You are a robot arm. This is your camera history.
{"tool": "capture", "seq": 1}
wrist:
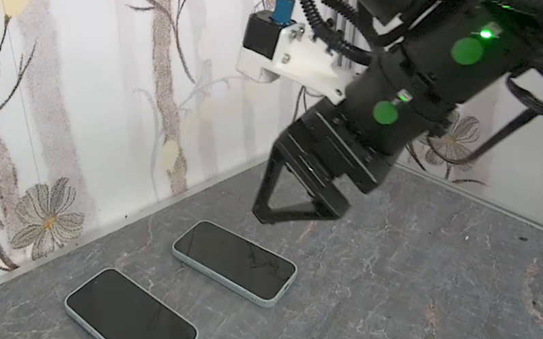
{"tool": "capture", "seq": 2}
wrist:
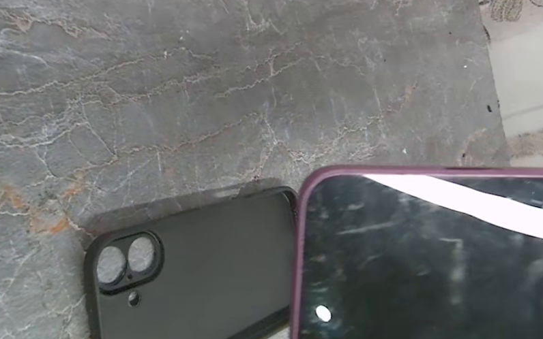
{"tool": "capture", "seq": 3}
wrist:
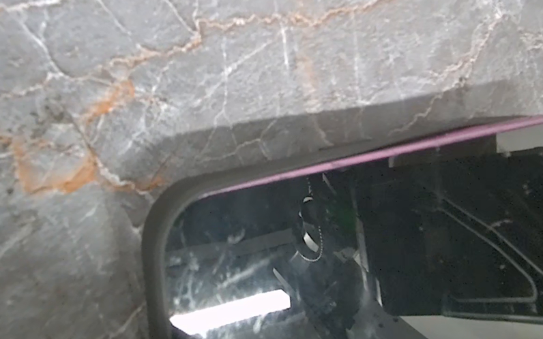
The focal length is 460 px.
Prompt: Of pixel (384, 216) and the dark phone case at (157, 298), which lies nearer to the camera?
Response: dark phone case at (157, 298)

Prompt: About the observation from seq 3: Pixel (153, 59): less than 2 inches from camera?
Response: No

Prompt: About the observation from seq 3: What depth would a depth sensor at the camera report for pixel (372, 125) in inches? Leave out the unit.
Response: 5.5

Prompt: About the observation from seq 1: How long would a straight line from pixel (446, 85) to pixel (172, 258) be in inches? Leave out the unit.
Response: 15.7

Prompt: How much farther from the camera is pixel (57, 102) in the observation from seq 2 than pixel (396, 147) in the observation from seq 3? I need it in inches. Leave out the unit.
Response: 2.5

